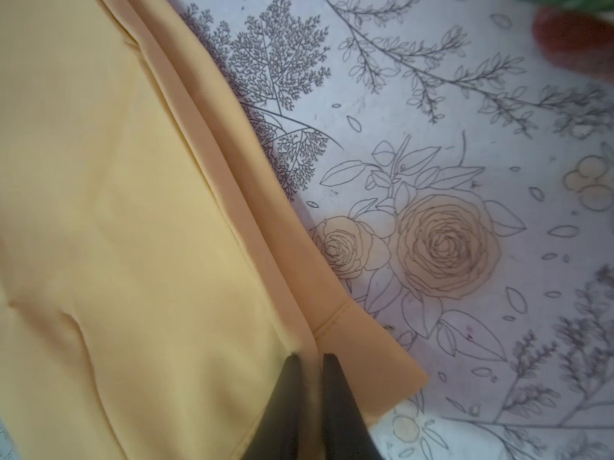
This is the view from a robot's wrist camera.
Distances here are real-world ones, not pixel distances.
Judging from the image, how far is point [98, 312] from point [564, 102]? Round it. 22cm
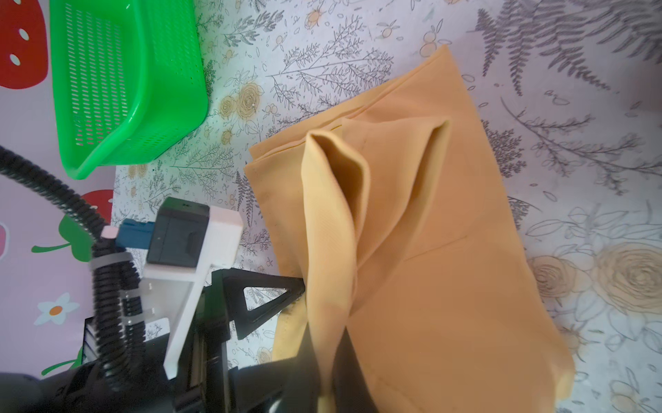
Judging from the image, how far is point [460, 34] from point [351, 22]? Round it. 10cm
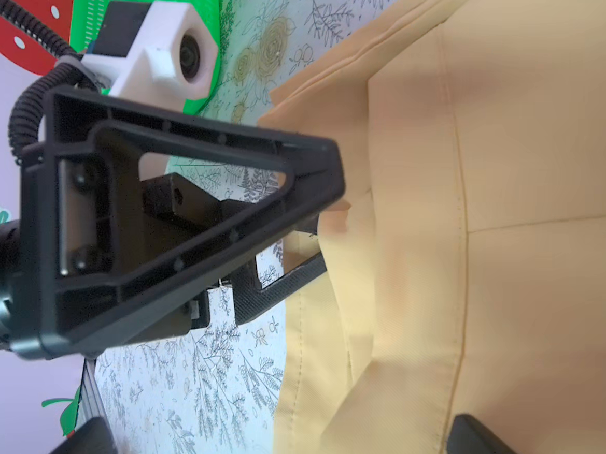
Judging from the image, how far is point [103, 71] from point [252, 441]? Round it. 23cm
